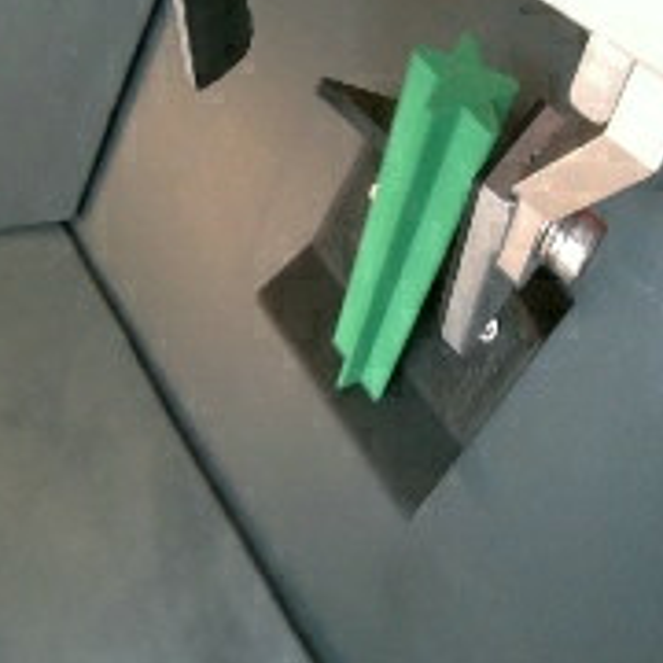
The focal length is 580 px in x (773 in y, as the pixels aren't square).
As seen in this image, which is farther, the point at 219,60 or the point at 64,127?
the point at 64,127

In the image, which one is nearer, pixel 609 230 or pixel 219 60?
pixel 219 60

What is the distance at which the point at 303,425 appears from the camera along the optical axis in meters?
0.358

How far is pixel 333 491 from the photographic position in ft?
1.157

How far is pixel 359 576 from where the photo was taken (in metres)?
0.351

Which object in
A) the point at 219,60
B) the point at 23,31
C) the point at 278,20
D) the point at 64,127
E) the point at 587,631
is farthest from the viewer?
the point at 64,127

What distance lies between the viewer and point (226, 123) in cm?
35.9

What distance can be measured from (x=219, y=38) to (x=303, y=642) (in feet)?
0.990

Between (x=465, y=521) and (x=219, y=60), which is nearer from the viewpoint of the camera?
(x=219, y=60)

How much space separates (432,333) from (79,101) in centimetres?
28.0

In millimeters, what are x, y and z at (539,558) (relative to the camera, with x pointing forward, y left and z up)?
(296, -103, -84)

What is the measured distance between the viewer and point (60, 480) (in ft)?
1.275

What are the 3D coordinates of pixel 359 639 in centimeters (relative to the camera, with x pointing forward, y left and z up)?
(35.7, -1.6, -13.9)

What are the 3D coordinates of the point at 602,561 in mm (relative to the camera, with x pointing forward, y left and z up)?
(281, -127, -81)

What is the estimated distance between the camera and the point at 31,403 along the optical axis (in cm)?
40.3

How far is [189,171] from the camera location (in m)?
0.380

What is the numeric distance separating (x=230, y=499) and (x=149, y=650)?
3.33 inches

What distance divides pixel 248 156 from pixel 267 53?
48 millimetres

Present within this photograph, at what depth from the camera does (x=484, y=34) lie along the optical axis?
10.87 inches

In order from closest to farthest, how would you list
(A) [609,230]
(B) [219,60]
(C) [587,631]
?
(B) [219,60] < (A) [609,230] < (C) [587,631]

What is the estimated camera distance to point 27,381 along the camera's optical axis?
0.408 meters

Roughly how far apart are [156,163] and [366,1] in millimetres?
175

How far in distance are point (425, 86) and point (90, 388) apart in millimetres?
317
